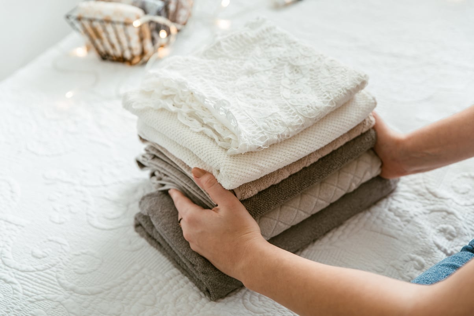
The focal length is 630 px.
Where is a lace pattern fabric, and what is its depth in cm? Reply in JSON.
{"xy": [249, 88], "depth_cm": 95.2}
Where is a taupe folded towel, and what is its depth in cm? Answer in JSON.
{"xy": [290, 239], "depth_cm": 96.4}
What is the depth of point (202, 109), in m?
0.904
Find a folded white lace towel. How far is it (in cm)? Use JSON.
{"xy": [248, 161], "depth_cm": 85.9}
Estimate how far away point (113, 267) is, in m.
0.956
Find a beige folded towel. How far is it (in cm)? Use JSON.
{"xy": [276, 174], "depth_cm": 90.5}
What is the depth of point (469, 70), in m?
1.274
